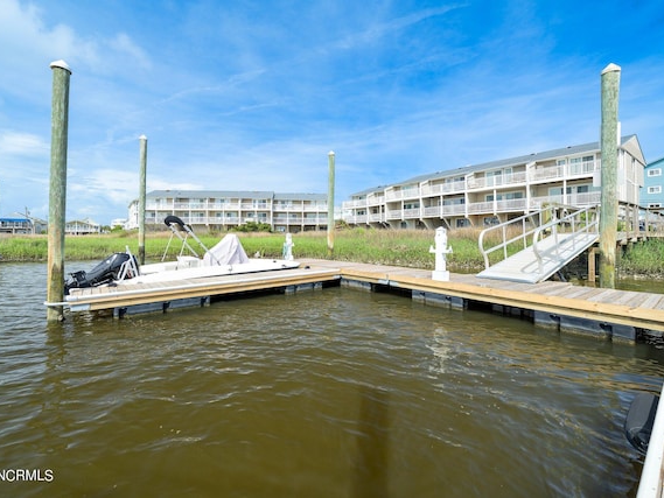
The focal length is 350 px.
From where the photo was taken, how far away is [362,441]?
308cm

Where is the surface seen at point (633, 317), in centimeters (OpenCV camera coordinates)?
(457, 105, 539)

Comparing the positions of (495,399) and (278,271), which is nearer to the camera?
(495,399)

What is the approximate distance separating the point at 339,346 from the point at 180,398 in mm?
2530

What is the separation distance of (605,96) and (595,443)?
26.1 feet

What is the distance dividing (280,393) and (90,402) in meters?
2.02

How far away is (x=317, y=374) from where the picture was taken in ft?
14.6

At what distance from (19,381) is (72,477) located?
233cm

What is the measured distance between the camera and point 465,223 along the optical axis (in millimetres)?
35446

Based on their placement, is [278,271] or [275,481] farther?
[278,271]

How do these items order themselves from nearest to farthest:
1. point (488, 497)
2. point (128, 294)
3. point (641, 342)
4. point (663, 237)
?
point (488, 497), point (641, 342), point (128, 294), point (663, 237)

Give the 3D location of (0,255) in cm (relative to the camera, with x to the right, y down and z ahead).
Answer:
(-1772, 38, 1794)

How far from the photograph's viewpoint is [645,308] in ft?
17.7

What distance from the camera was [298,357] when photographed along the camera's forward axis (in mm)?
5061

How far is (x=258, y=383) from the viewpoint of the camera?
13.8 ft

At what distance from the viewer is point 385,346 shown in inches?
220

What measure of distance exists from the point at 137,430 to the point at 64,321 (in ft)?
16.2

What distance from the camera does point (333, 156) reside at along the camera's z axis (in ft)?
47.8

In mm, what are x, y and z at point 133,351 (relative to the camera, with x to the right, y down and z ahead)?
(-3022, 1564, 5166)

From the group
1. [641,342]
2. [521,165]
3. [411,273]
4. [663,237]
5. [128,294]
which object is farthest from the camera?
[521,165]

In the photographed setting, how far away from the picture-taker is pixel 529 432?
3242 mm

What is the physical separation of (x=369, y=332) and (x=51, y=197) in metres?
6.34
